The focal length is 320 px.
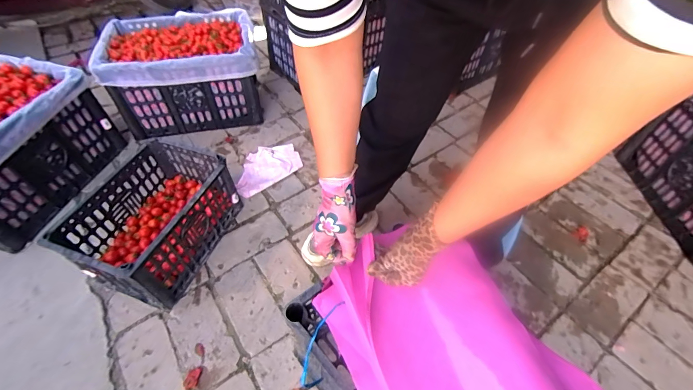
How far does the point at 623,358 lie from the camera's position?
2.494ft

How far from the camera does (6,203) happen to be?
0.828 meters

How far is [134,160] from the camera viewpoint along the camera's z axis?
845mm

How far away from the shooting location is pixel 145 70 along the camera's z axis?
39.21 inches

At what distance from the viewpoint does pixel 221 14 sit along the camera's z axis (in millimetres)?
1219

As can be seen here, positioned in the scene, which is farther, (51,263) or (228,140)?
(228,140)

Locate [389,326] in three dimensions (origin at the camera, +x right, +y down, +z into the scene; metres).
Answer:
(0.064, 0.195, 0.474)

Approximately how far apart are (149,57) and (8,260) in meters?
0.691

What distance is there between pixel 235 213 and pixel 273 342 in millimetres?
401

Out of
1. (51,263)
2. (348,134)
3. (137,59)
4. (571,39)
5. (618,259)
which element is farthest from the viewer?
(137,59)

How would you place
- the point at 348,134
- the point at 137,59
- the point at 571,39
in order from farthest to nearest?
1. the point at 137,59
2. the point at 348,134
3. the point at 571,39

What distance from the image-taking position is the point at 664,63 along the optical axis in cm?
18.8

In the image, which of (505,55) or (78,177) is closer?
(505,55)

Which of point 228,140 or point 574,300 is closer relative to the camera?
point 574,300

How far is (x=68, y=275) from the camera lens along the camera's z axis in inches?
32.70

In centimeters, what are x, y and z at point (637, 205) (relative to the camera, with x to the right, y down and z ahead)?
(94.9, 3.3, 104.4)

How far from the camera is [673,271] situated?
2.958ft

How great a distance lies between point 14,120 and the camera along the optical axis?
797 mm

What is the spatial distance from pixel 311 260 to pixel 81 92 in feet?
2.794

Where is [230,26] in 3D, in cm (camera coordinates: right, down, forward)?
(-42.8, -62.2, 118.1)

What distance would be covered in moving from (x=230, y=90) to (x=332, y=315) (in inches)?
36.40

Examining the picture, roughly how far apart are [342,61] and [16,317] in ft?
3.269

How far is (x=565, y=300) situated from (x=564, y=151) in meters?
0.786
